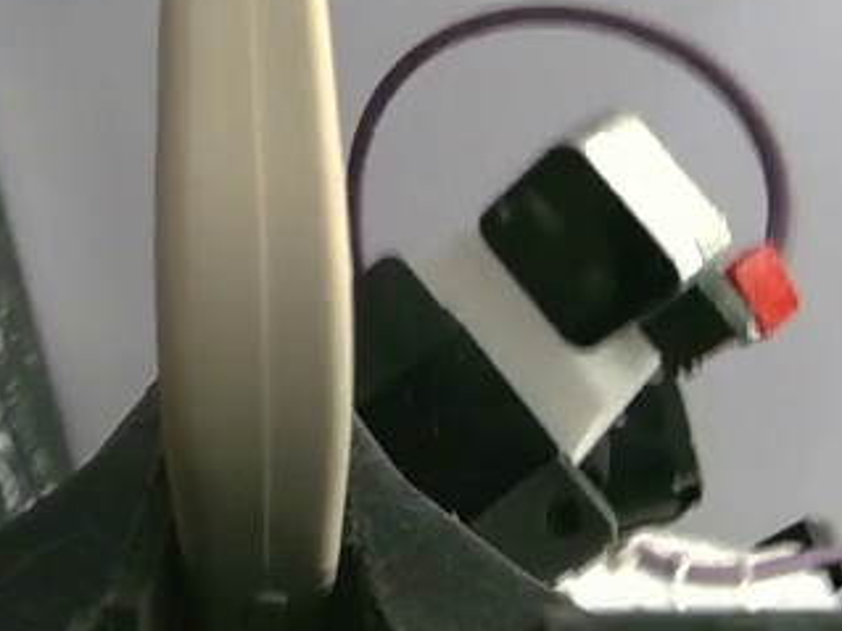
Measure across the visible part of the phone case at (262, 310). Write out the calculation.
Real span ≈ 1.4 cm
Edge pixels: (157, 310), (352, 310)
Span in pixels = 352 - 157 = 195 px
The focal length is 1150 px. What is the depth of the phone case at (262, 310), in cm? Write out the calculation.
Distance = focal length × real span / span in pixels = 1150 × 1.4 / 195 = 8.3 cm
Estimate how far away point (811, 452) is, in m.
0.765
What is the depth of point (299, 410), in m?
0.083
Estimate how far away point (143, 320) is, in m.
0.798
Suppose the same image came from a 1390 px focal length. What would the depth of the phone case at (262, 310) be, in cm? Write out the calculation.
Distance = focal length × real span / span in pixels = 1390 × 1.4 / 195 = 10.0 cm
